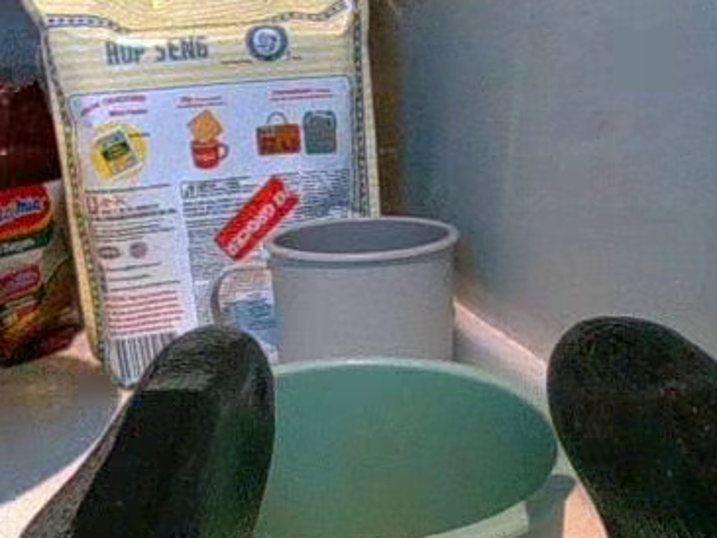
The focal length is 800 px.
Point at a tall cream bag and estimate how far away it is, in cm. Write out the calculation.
Pixel: (211, 81)
Edges: (59, 147), (370, 87)
Size in the image = sqrt((370 - 59)^2 + (147 - 87)^2) = 317 px
Actual size: about 14.9 cm
Depth = focal length * actual size / size in the image = 800 * 14.9 / 317 = 37.6 cm
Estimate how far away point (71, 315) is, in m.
0.478
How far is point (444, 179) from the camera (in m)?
0.394
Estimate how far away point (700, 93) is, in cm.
20.4
